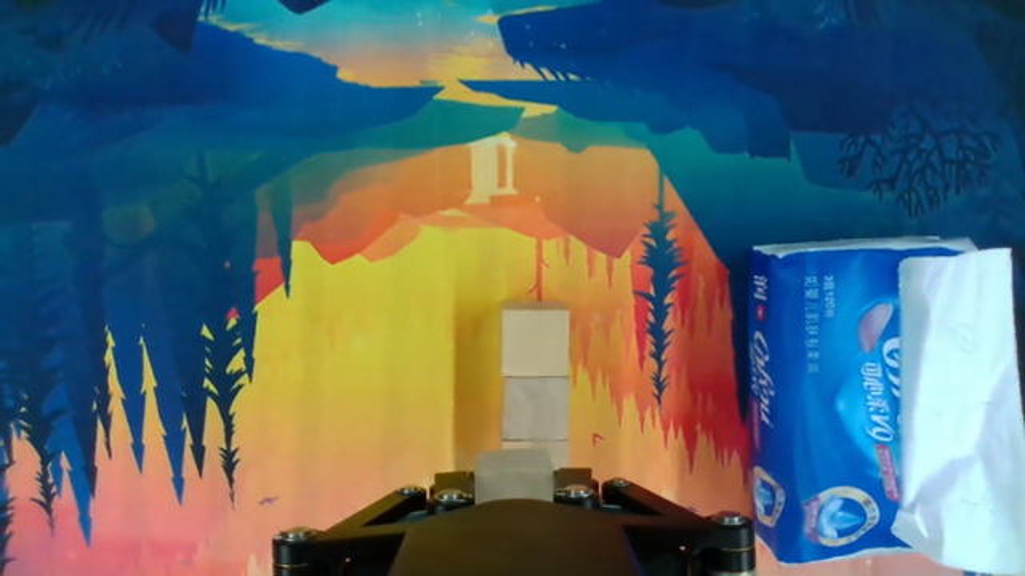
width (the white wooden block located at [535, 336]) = 29 millimeters
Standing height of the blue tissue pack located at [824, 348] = 53 millimeters
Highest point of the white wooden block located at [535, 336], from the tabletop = 30 millimeters
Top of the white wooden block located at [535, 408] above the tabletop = 30 millimeters
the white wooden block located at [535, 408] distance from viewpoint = 316 millimeters
